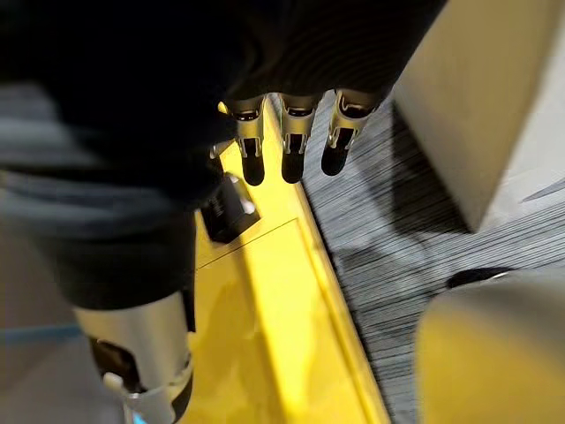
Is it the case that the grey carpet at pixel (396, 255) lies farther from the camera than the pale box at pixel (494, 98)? yes
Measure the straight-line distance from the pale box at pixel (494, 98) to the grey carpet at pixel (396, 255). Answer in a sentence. Going straight from the pale box at pixel (494, 98) to the grey carpet at pixel (396, 255) covers 401 mm.
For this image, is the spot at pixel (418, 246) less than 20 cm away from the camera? no
